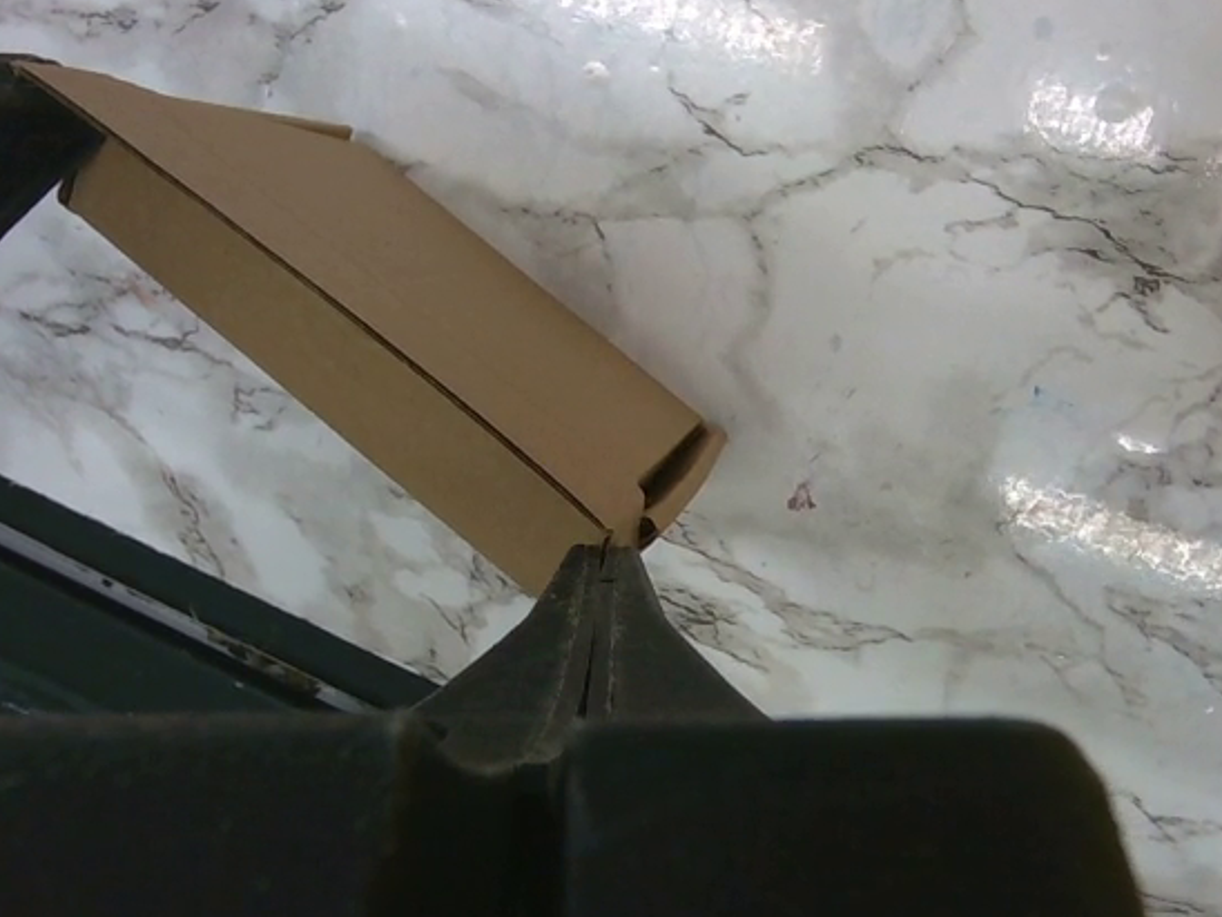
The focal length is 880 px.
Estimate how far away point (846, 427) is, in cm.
22.7
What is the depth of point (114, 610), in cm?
33.4
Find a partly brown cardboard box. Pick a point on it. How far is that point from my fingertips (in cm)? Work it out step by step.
Where the fingertips would meet: at (605, 566), depth ≈ 14.9 cm
Partly brown cardboard box: at (513, 422), depth ≈ 16.2 cm
Ahead = object depth - fingertip depth = 16.2 - 14.9 = 1.3 cm
Right of the fingertips ≈ -1.7 cm
Down from the fingertips ≈ -2.5 cm
Straight-line distance = √(ahead² + right² + down²) = √(1.3² + (-1.7)² + (-2.5)²) = 3.3 cm
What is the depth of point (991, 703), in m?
0.237
